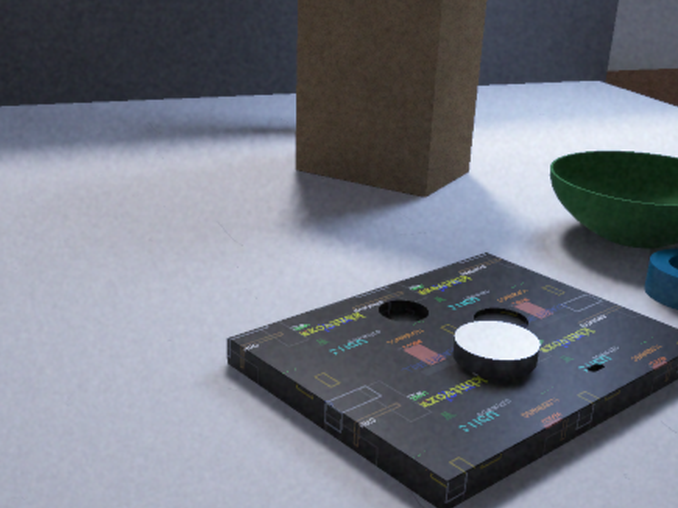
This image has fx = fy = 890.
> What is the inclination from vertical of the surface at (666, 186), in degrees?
39
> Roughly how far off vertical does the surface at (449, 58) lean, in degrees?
0
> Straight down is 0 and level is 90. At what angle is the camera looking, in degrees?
68
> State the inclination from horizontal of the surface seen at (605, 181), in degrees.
50
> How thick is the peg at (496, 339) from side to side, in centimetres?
3.9
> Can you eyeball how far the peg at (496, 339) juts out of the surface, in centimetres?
0.9
